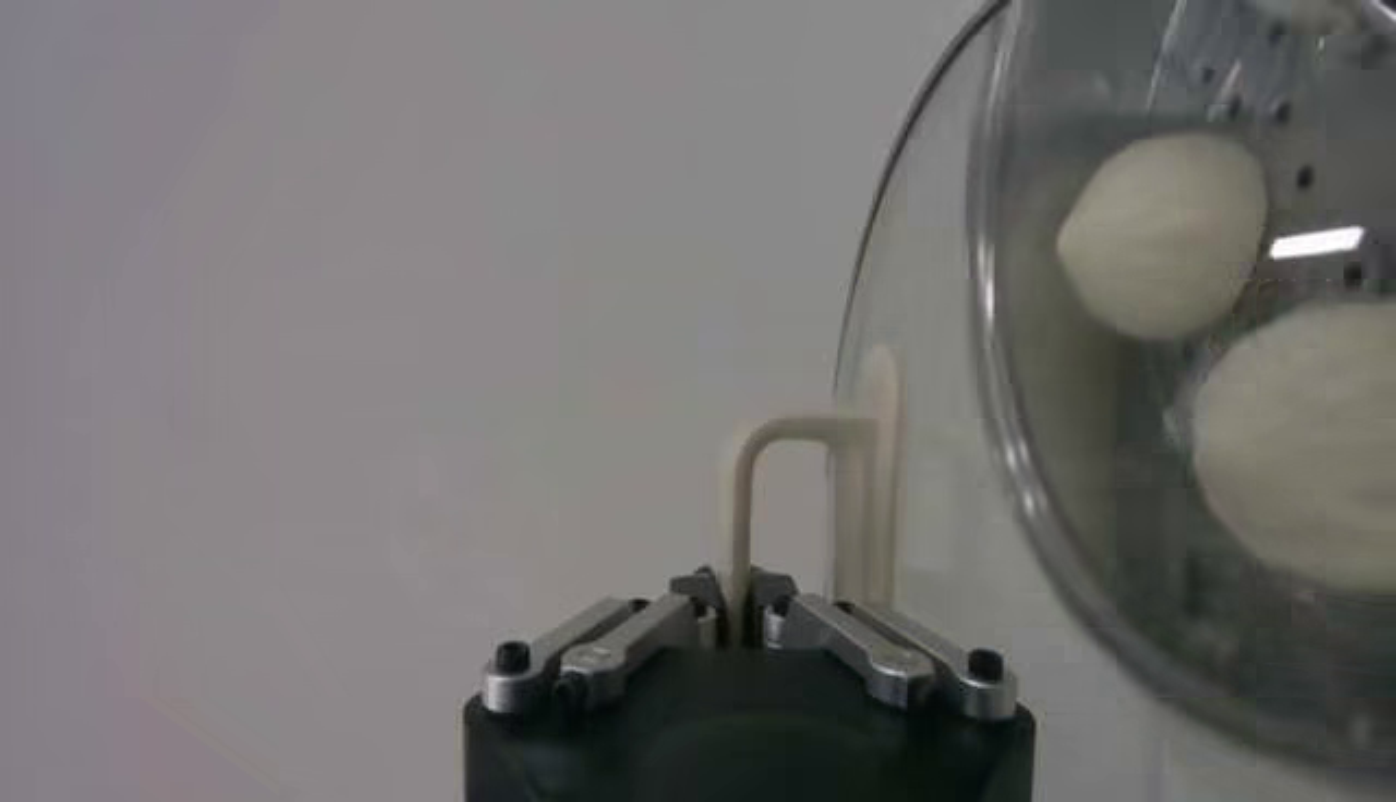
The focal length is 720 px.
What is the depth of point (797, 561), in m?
0.509
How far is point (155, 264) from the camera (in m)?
0.481
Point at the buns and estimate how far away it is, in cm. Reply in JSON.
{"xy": [1165, 229], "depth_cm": 24.5}
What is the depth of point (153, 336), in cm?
48.8
